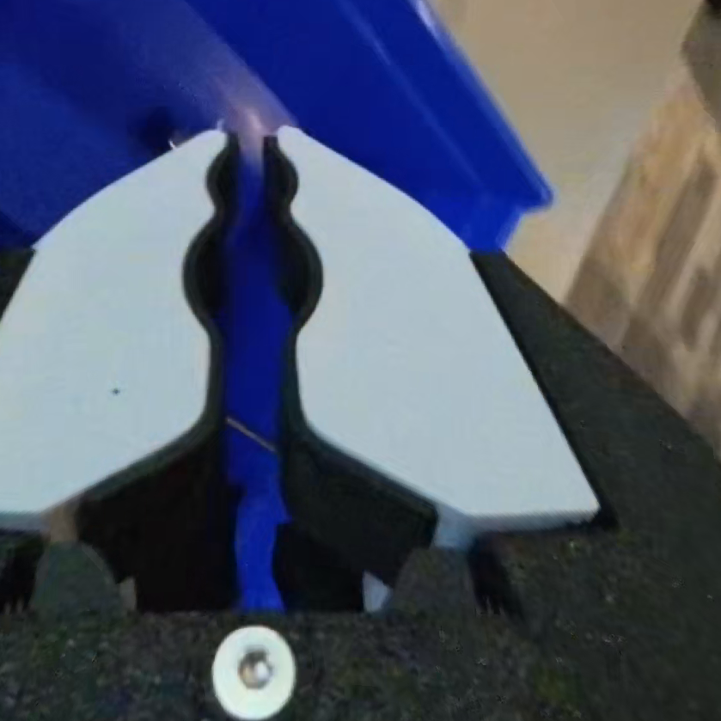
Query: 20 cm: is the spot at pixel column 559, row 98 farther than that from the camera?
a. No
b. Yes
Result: b. Yes
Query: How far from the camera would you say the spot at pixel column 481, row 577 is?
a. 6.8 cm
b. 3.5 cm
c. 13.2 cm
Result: a. 6.8 cm
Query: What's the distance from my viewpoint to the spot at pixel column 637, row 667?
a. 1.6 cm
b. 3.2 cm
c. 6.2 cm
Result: c. 6.2 cm
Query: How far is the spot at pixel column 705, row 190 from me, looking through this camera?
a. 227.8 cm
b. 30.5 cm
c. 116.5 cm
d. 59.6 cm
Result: a. 227.8 cm
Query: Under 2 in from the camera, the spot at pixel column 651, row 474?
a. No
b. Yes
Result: a. No
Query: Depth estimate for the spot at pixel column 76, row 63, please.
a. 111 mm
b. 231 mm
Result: b. 231 mm
